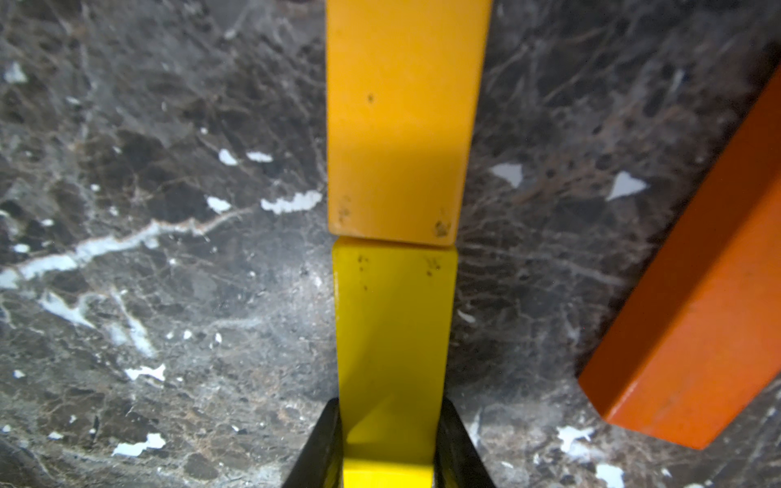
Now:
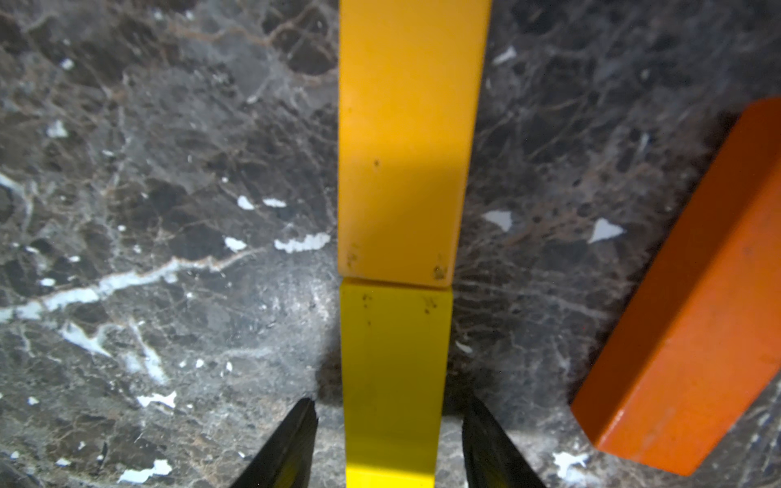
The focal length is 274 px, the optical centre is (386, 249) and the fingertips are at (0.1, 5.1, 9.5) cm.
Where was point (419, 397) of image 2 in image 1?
[422, 369]
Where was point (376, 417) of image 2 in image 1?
[372, 389]
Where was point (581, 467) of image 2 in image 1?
[586, 441]
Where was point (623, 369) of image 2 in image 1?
[639, 339]
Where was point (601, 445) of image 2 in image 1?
[610, 417]
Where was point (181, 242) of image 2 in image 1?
[160, 203]
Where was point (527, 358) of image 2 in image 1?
[534, 328]
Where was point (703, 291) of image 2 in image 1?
[738, 249]
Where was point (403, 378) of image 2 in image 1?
[402, 348]
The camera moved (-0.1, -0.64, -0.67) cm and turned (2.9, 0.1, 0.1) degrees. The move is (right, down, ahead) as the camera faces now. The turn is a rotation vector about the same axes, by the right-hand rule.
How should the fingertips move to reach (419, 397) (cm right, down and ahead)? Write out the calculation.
Match in image 1: (422, 369)
Lens distortion: small, but non-square pixels can throw off triangulation
Depth by eye: about 7.8 cm
Right of the camera: about 0.9 cm
Down from the camera: about 3.9 cm
Offset = (right, down, depth) - fingertips = (0.9, 3.9, 7.8) - (0.1, 5.1, 9.5) = (0.8, -1.2, -1.7) cm
Between the fingers? maybe
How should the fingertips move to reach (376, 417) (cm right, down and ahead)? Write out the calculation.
Match in image 1: (372, 389)
Lens distortion: small, but non-square pixels can throw off triangulation
Depth by eye: about 8.2 cm
Right of the camera: about -0.3 cm
Down from the camera: about 4.7 cm
Offset = (right, down, depth) - fingertips = (-0.3, 4.7, 8.2) - (0.1, 5.1, 9.5) = (-0.4, -0.4, -1.3) cm
Between the fingers? yes
